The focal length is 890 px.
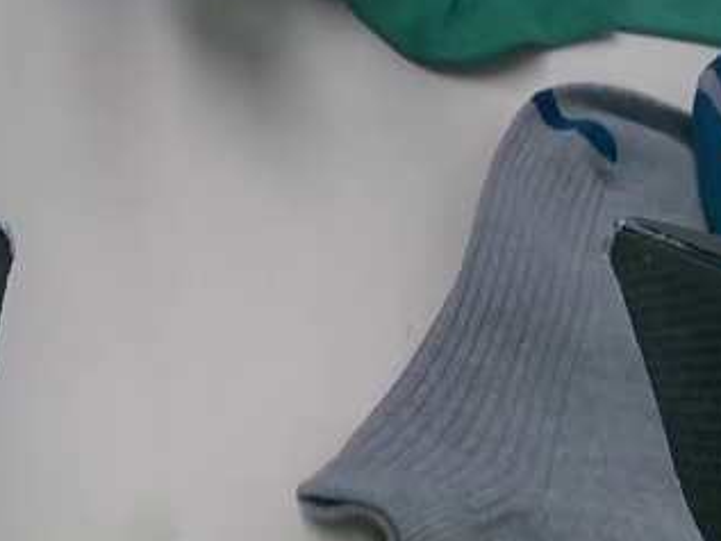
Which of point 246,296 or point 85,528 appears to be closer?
point 85,528

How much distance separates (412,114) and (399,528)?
0.148 metres

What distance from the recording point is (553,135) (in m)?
0.283

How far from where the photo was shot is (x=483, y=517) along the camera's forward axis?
7.82 inches

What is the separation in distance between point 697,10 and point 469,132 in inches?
4.89

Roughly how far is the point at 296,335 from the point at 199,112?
9.0 cm

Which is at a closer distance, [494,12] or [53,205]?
[53,205]

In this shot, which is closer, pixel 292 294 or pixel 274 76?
pixel 292 294

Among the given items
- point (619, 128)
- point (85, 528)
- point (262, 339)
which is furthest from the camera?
point (619, 128)

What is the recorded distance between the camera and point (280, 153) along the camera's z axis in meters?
0.274

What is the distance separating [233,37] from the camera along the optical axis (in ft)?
1.011

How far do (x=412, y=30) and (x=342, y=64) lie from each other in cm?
2.9

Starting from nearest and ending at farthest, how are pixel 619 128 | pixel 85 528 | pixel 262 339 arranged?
pixel 85 528, pixel 262 339, pixel 619 128

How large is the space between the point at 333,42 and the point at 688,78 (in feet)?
0.417

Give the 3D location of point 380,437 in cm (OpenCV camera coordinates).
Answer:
(0.4, 3.8, 21.3)

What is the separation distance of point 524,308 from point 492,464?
0.139 ft

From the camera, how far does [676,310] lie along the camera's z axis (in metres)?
0.096

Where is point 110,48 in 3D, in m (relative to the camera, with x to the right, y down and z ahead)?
(-0.087, -0.077, 0.296)

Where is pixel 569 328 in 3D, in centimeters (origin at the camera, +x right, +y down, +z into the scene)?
(5.1, 1.4, 23.3)

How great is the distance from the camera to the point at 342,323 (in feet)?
0.779

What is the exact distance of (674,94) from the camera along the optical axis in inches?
12.60

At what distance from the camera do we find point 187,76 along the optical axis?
29.1cm

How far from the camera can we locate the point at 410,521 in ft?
0.621
